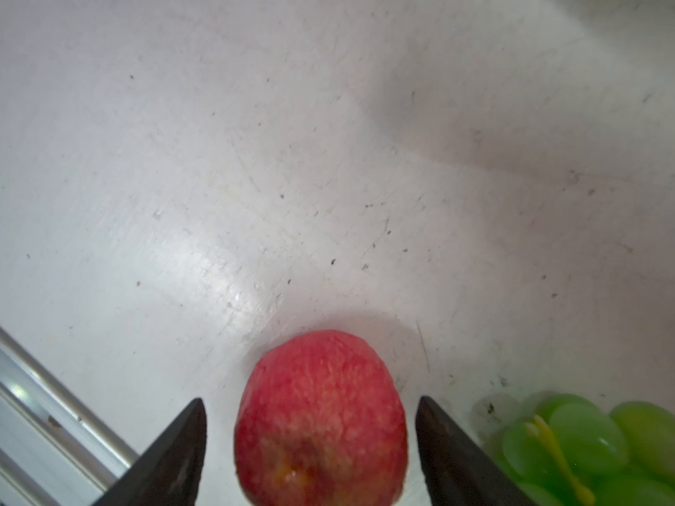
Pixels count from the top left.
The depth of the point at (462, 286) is 11.8 cm.
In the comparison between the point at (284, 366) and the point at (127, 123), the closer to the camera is the point at (284, 366).
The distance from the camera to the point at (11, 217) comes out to 11.3 cm.
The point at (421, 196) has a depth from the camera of 11.5 cm.
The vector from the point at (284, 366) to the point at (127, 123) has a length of 11.4 cm.
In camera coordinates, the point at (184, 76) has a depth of 11.0 cm.
